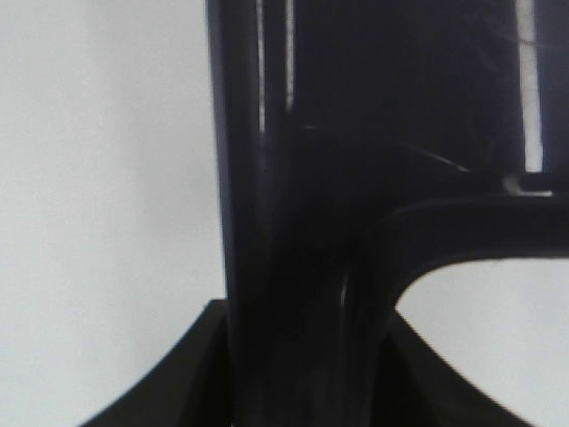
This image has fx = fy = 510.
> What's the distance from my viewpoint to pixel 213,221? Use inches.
8 inches
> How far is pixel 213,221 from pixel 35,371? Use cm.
10 centimeters
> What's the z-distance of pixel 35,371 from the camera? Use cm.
23 centimeters
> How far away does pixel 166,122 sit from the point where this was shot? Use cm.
20 centimeters
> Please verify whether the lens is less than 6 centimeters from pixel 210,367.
No
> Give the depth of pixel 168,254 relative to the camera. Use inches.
8 inches
